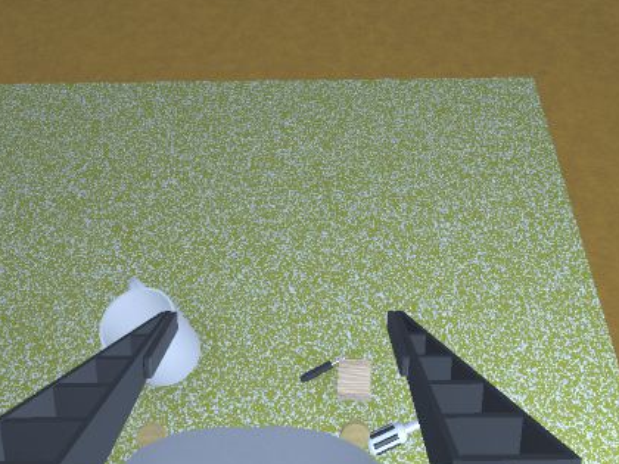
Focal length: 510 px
hand-cam up/down offset from the gripper's centerline to the screwdriver (m):
down 0.299
hand-cam up/down offset from the gripper's centerline to the cube (m):
down 0.252
the screwdriver depth (from camera) (m):
0.541
the screwdriver left or right of hand:
right
the cube horizontal side vs hand:
right
